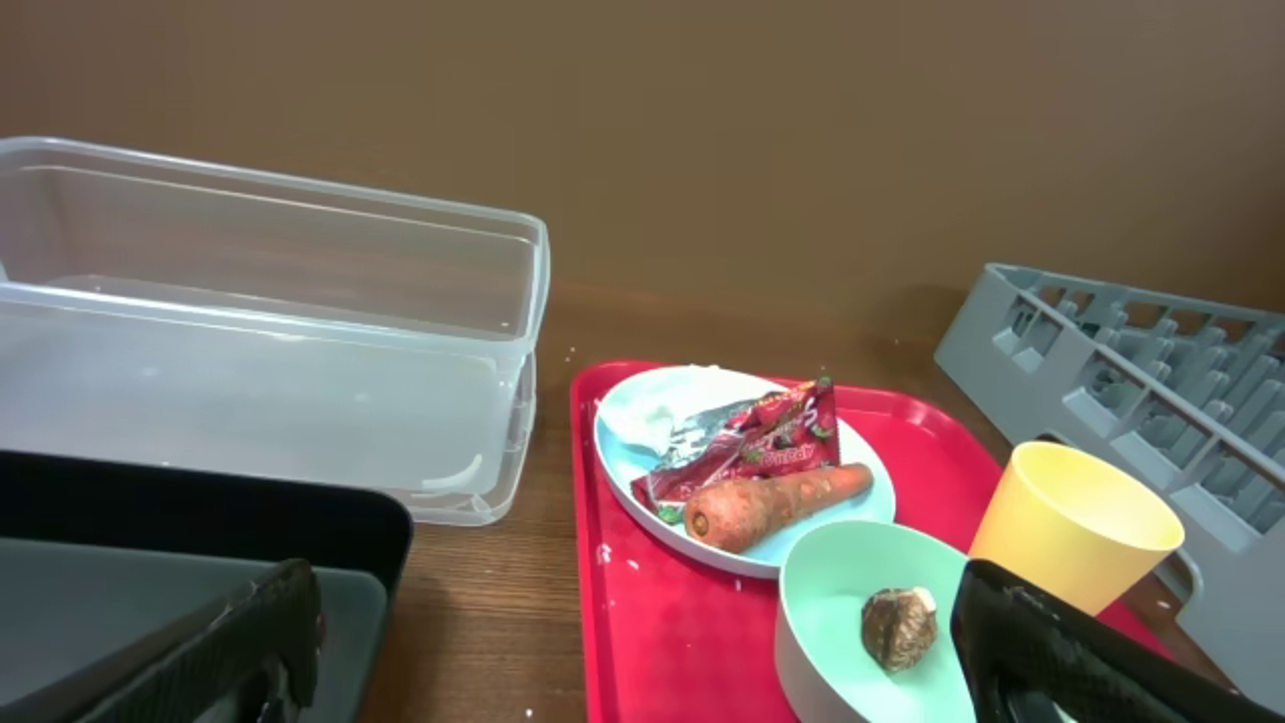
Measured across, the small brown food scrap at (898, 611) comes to thirty-two millimetres.
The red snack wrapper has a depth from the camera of three hundred seventy-five millimetres.
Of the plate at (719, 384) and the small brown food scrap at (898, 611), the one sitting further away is the plate.
